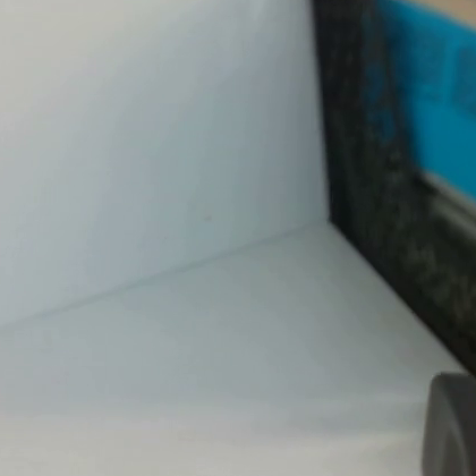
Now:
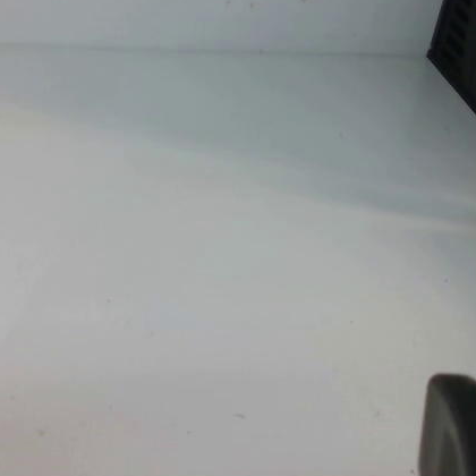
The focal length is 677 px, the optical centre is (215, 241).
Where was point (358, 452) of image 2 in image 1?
out of view
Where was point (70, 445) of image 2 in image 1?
out of view
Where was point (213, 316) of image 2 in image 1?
out of view
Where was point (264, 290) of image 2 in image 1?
out of view
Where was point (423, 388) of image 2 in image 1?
out of view
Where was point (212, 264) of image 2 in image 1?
out of view
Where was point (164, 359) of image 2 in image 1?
out of view
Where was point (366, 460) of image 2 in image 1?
out of view
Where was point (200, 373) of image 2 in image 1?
out of view
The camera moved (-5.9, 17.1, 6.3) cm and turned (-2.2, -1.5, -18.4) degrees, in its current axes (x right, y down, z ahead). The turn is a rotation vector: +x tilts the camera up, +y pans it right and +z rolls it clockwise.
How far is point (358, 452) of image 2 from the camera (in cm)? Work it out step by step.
In image 1: out of view, so can't triangulate
Depth ≈ 33.0 cm
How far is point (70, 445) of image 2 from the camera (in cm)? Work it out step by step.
In image 1: out of view, so can't triangulate
Depth ≈ 31.9 cm
